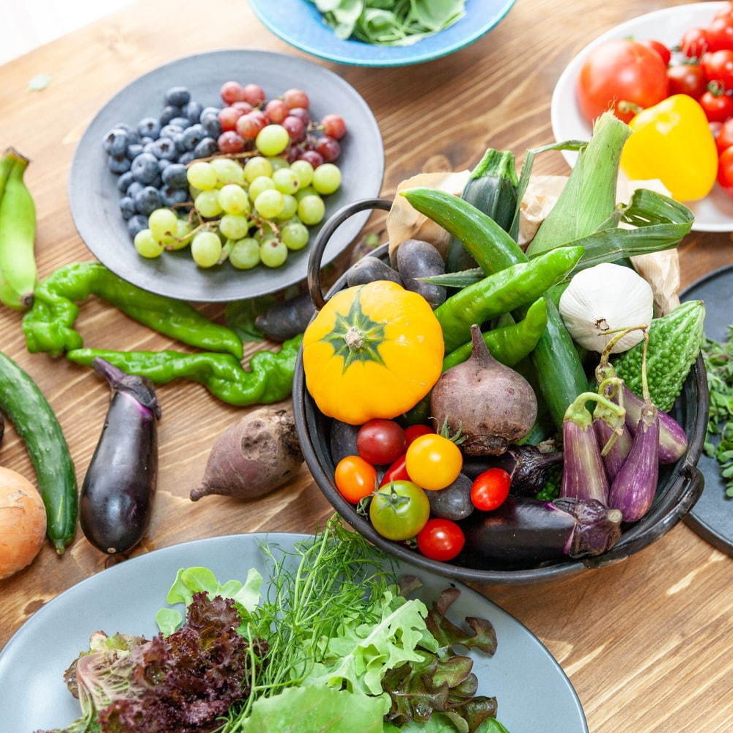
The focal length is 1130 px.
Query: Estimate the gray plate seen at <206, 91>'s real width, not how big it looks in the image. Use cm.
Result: roughly 25.0cm
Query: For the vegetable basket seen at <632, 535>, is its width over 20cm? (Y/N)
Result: Y
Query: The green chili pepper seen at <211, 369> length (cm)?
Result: roughly 17.4cm
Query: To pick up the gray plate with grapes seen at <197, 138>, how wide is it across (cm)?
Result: roughly 25.1cm
